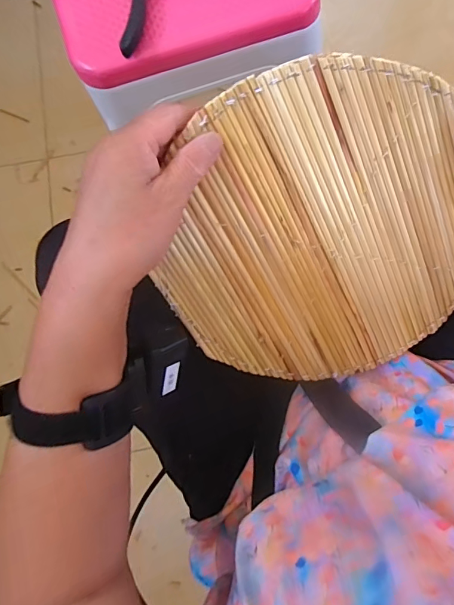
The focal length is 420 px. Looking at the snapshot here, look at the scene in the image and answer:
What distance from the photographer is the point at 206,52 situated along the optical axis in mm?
413

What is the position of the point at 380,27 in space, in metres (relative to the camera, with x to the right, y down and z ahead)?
(0.333, -0.602, 0.818)

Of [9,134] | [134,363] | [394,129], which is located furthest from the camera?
[9,134]

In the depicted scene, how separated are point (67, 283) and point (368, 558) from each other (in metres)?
0.221

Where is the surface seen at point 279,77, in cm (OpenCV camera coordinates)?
(3.3, -13.9, 24.3)

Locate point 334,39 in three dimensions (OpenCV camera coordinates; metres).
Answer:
(0.233, -0.571, 0.827)

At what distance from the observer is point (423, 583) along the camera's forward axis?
7.78 inches

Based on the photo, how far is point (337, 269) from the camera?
1.056 feet

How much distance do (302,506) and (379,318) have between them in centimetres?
15.6

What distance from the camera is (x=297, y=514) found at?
29.4 cm

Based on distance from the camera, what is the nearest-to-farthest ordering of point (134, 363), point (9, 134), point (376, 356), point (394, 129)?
1. point (394, 129)
2. point (134, 363)
3. point (376, 356)
4. point (9, 134)

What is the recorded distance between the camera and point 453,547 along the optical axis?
0.214 meters

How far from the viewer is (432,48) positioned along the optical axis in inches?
31.77

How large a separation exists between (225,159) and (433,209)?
15.9cm

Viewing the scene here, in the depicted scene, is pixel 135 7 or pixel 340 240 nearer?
pixel 340 240

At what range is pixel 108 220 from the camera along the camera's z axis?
234 mm

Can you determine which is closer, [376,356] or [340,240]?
[340,240]

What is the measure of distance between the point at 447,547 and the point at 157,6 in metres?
0.488

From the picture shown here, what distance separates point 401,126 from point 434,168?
0.137 ft

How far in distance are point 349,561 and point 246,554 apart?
0.072m

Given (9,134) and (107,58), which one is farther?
(9,134)

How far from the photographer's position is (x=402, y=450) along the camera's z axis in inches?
11.58

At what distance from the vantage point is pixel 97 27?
0.405 meters
